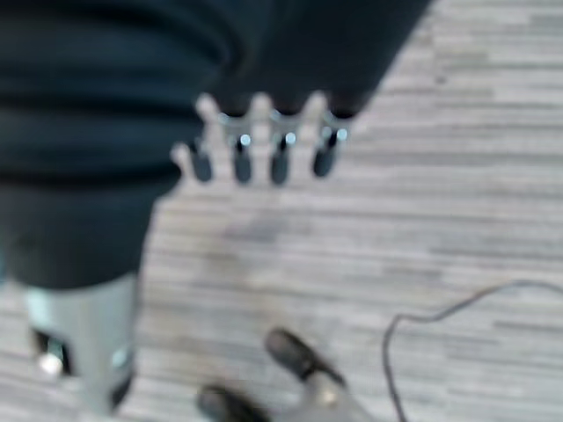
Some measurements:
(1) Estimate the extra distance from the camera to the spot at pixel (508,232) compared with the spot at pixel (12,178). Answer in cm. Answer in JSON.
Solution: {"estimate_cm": 46.2}
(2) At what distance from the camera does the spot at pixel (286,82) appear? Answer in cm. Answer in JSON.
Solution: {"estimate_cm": 9.5}
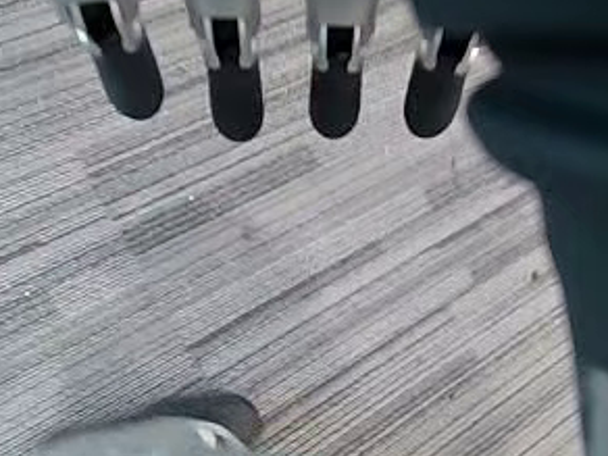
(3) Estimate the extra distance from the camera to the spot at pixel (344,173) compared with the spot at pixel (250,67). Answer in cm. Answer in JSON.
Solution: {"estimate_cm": 48.2}
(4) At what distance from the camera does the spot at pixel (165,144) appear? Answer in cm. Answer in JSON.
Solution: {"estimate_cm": 59.1}
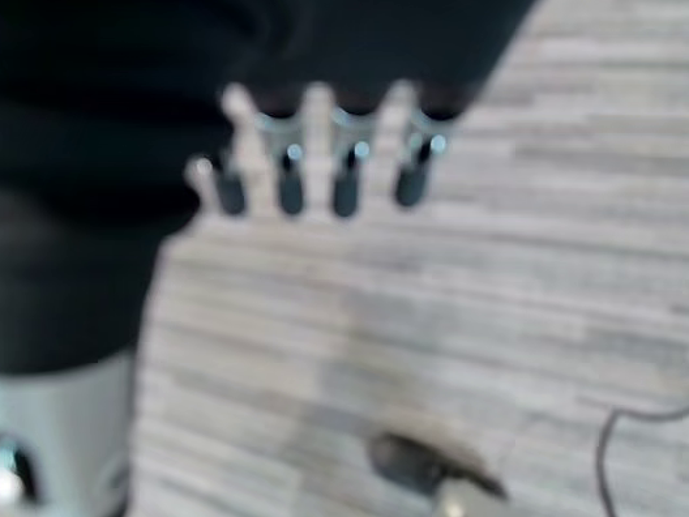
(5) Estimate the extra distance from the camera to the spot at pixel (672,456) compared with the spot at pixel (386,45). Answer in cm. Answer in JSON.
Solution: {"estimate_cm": 41.4}
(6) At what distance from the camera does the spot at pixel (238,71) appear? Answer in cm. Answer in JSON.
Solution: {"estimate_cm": 7.5}
